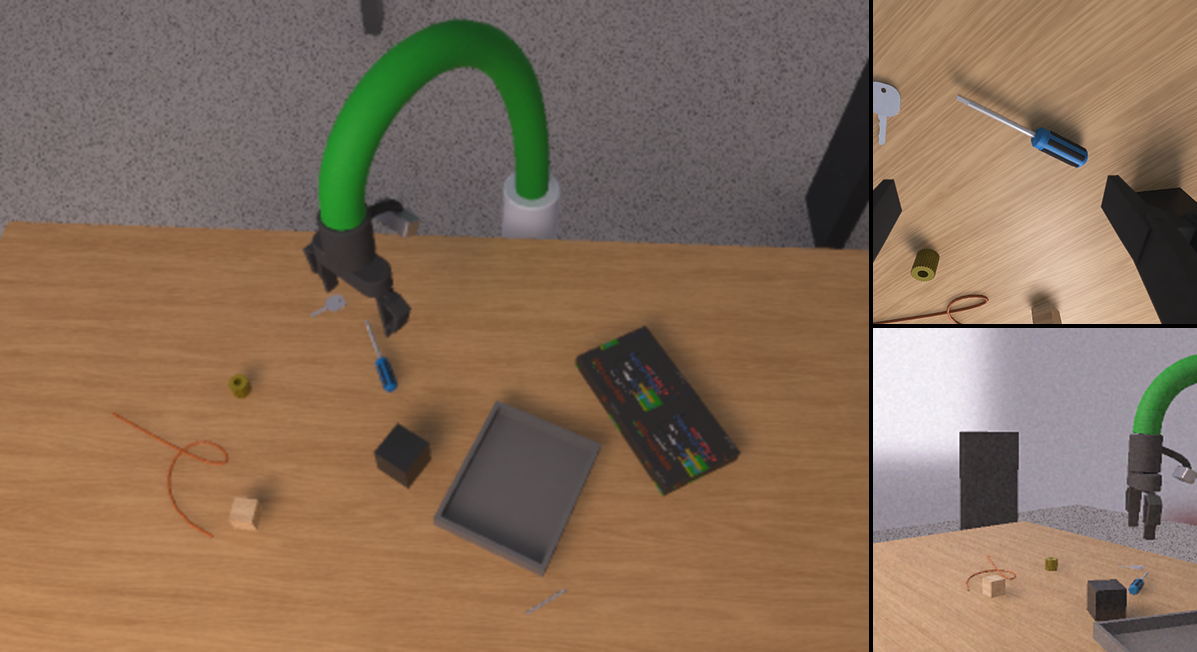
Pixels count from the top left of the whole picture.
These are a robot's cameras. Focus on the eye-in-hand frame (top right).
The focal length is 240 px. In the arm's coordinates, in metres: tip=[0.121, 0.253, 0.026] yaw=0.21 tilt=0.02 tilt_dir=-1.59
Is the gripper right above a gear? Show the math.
Gear: pixel (926, 264)
Spot straight below the gripper: (1000, 125)
Gap right in the picture ≈ -0.084 m
Gap up in the picture ≈ -0.152 m
Picture right, in the arm's axes = (cos(yaw), sin(yaw)) = (cos(0.21), sin(0.21)) = (0.978, 0.208)
Picture up, in the arm's axes = (-sin(yaw), cos(yaw)) = (-0.208, 0.978)
Move = gap right · picture right + gap up · picture up = -0.084 · (0.978, 0.208) + (-0.152) · (-0.208, 0.978) = (-0.051, -0.166) m
New position = tip + move = (0.121, 0.253) + (-0.051, -0.166) = (0.070, 0.087) m
Length of the move = √((-0.051)² + (-0.166)²) = 0.174 m
Lined up (within 0.02 m)? 0.174 ≥ 0.02, so no
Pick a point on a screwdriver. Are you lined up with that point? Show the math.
Screwdriver: pixel (1039, 137)
Spot straight below the gripper: (1000, 125)
Gap right in the picture ≈ 0.031 m
Gap up in the picture ≈ -0.005 m
Picture right, in the arm's axes = (cos(yaw), sin(yaw)) = (cos(0.21), sin(0.21)) = (0.978, 0.208)
Picture up, in the arm's axes = (-sin(yaw), cos(yaw)) = (-0.208, 0.978)
Move = gap right · picture right + gap up · picture up = 0.031 · (0.978, 0.208) + (-0.005) · (-0.208, 0.978) = (0.031, 0.002) m
New position = tip + move = (0.121, 0.253) + (0.031, 0.002) = (0.152, 0.255) m
Length of the move = √(0.031² + 0.002²) = 0.031 m
Lined up (within 0.02 m)? 0.031 ≥ 0.02, so no
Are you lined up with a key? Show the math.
Key: pixel (883, 104)
Spot straight below the gripper: (1000, 125)
Gap right in the picture ≈ -0.096 m
Gap up in the picture ≈ 0.021 m
Picture right, in the arm's axes = (cos(yaw), sin(yaw)) = (cos(0.21), sin(0.21)) = (0.978, 0.208)
Picture up, in the arm's axes = (-sin(yaw), cos(yaw)) = (-0.208, 0.978)
Move = gap right · picture right + gap up · picture up = -0.096 · (0.978, 0.208) + 0.021 · (-0.208, 0.978) = (-0.098, 0.001) m
New position = tip + move = (0.121, 0.253) + (-0.098, 0.001) = (0.023, 0.254) m
Length of the move = √((-0.098)² + 0.001²) = 0.098 m
Lined up (within 0.02 m)? 0.098 ≥ 0.02, so no
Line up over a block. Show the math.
Block: pixel (1046, 314)
Spot straight below the gripper: (1000, 125)
Gap right in the picture ≈ 0.055 m
Gap up in the picture ≈ -0.264 m
Picture right, in the arm's axes = (cos(yaw), sin(yaw)) = (cos(0.21), sin(0.21)) = (0.978, 0.208)
Picture up, in the arm's axes = (-sin(yaw), cos(yaw)) = (-0.208, 0.978)
Move = gap right · picture right + gap up · picture up = 0.055 · (0.978, 0.208) + (-0.264) · (-0.208, 0.978) = (0.109, -0.247) m
New position = tip + move = (0.121, 0.253) + (0.109, -0.247) = (0.230, 0.006) m
Length of the move = √(0.109² + (-0.247)²) = 0.270 m
Lined up before the move (within 0.02 m)? 0.270 ≥ 0.02, so no
